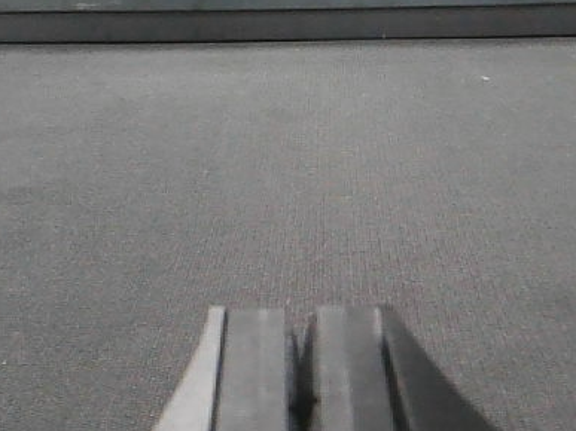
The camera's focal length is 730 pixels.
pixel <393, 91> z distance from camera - 28.3 in
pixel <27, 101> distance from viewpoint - 28.5 in
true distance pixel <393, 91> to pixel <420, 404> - 25.7 in
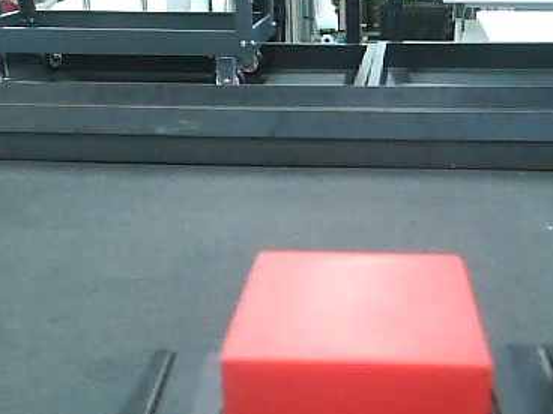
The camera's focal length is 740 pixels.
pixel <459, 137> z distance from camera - 35.9 in
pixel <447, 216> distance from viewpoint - 31.6 in
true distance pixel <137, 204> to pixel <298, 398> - 31.8 in
